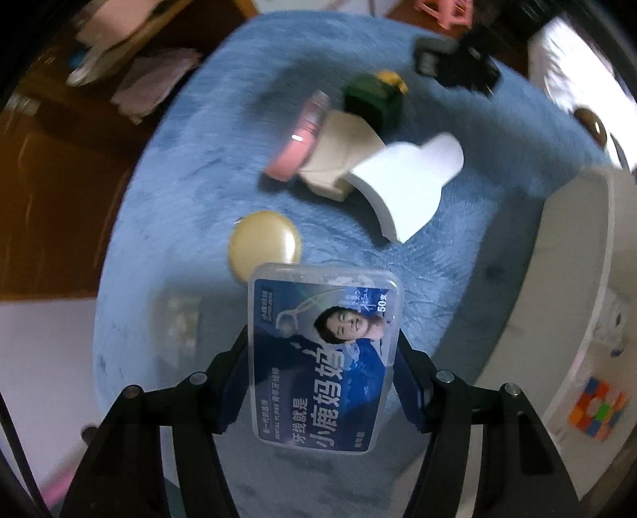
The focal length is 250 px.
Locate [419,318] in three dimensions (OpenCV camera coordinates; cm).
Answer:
(6.2, 3.2, 14.1)

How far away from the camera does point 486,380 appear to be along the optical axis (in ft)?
0.415

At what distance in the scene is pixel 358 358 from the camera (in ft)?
0.232

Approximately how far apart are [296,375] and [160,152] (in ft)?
0.784

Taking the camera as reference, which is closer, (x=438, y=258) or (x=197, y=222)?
(x=438, y=258)

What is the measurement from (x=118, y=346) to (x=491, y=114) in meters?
0.422

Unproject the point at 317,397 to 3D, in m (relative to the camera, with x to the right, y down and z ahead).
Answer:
(-0.001, 0.043, 0.072)

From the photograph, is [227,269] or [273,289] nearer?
[273,289]

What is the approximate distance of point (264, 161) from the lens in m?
0.163

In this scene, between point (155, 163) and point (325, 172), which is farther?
point (155, 163)

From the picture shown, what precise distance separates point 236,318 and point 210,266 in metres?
0.043

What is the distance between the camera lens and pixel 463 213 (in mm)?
136

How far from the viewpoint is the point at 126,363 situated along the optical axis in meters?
0.192

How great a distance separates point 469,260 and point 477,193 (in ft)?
0.152

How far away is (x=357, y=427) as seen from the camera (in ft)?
0.255

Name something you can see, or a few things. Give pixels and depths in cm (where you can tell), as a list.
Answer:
- pink-lidded case [298, 140]: 12.5 cm
- clear dental floss box [324, 359]
- cream box [342, 159]: 12.9 cm
- blue rug [167, 207]: 18.0 cm
- white bin [573, 279]
- colour cube [595, 411]

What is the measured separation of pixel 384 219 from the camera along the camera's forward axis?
12.3 centimetres

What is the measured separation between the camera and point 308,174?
129mm
